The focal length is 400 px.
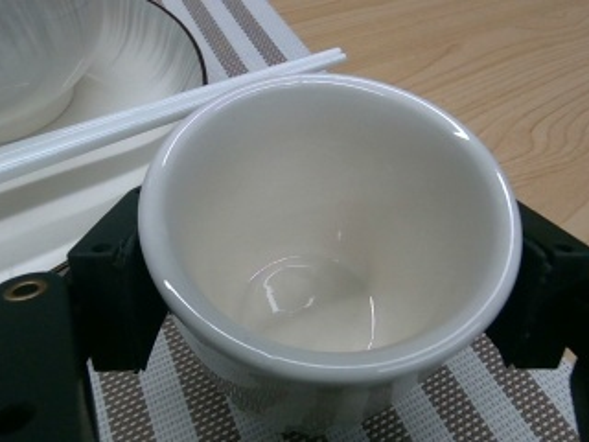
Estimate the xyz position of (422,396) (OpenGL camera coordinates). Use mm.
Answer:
(40, -55, -124)

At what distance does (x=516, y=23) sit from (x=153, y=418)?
284 mm

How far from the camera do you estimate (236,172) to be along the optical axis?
0.328 ft

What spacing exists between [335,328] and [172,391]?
2.17 inches

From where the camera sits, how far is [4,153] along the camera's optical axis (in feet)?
0.406

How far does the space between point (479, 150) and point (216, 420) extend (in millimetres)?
104

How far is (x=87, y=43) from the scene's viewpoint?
149 mm

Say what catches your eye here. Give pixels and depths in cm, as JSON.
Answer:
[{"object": "small white cup", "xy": [330, 229], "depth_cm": 12.3}]

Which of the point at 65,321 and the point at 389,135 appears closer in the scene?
the point at 65,321

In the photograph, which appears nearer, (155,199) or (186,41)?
(155,199)

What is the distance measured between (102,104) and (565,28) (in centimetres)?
26.9

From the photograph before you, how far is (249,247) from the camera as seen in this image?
118 millimetres

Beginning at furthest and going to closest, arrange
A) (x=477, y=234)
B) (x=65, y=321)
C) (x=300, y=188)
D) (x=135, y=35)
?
(x=135, y=35) → (x=300, y=188) → (x=477, y=234) → (x=65, y=321)

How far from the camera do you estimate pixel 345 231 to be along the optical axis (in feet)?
0.398

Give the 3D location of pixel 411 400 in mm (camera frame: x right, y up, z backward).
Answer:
(36, -55, -123)

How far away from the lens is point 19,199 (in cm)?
15.2

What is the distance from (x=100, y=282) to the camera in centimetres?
7.2

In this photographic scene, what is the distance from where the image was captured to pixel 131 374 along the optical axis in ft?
0.413
